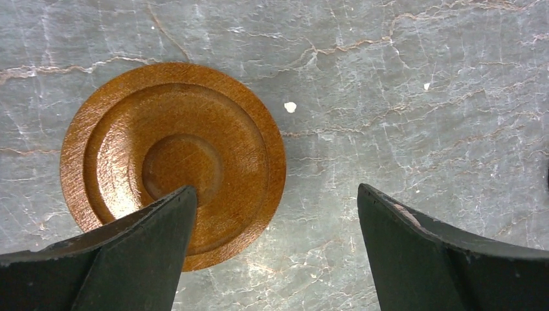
is the spot at pixel <34, 30> closer than 8.7 cm to the camera
[a] No
[b] Yes
[a] No
is the spot at pixel <117, 92> closer than 30 cm to the camera
[a] No
[b] Yes
[b] Yes
is the spot at pixel <352, 265> closer than 15 cm to the camera
[a] No
[b] Yes
[a] No
